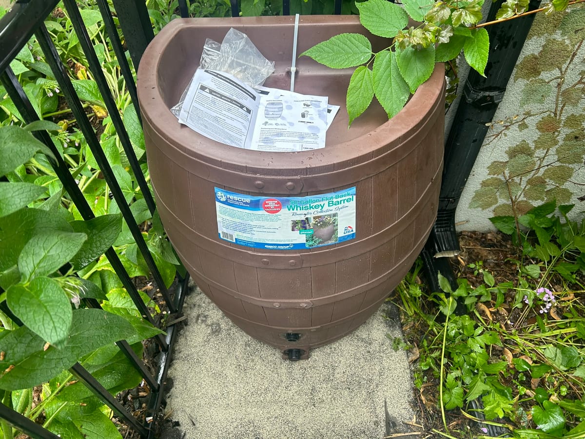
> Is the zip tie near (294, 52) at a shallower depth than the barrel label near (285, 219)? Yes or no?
No.
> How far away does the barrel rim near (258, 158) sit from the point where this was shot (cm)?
Approximately 119.6 centimetres.
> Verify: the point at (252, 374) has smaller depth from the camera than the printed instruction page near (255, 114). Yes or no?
No.
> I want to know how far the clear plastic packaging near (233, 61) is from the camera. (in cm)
Approximately 152.2 centimetres.
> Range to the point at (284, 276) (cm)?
Approximately 135.1 centimetres.
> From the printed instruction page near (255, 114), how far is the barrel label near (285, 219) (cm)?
Approximately 35.5 centimetres.
